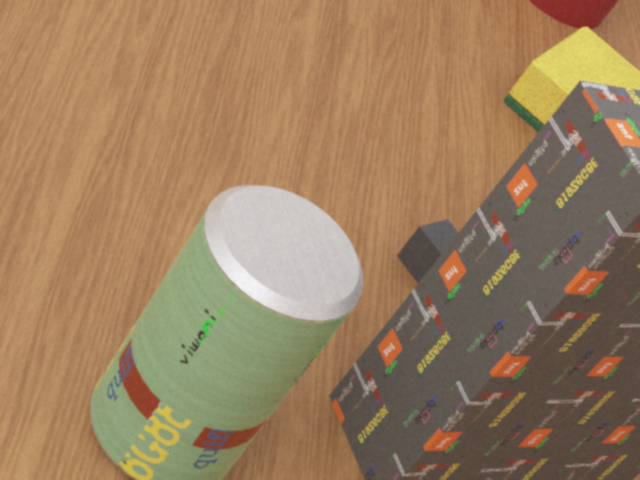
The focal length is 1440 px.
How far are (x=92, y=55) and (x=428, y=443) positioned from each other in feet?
0.95

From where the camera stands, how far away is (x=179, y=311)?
0.53 meters

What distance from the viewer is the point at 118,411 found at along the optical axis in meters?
0.57

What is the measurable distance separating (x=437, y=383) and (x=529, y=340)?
0.06 metres

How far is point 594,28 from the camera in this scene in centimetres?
107.5

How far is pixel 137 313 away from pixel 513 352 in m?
0.18

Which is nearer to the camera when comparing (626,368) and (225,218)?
(225,218)

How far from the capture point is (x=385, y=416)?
2.079 ft

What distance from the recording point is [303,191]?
0.77 meters

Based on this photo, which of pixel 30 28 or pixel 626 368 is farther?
pixel 30 28

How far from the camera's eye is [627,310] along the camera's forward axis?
57.5 centimetres

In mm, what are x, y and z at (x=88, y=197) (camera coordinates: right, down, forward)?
(-110, -20, 683)

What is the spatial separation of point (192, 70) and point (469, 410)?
28.9 centimetres

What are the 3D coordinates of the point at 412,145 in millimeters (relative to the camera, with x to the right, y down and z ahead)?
(55, -56, 848)

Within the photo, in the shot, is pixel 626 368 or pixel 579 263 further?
pixel 626 368

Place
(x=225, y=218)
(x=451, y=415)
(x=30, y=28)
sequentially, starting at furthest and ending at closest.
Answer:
(x=30, y=28) > (x=451, y=415) > (x=225, y=218)

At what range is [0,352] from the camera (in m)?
0.59

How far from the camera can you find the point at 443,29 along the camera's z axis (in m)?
0.96

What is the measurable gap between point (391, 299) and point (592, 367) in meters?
0.16

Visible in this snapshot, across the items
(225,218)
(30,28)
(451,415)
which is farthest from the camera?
(30,28)

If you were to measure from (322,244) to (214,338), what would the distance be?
0.06 m

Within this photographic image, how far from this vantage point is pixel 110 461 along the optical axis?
58.3 centimetres

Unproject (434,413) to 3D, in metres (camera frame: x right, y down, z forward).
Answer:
(0.048, 0.073, 0.606)
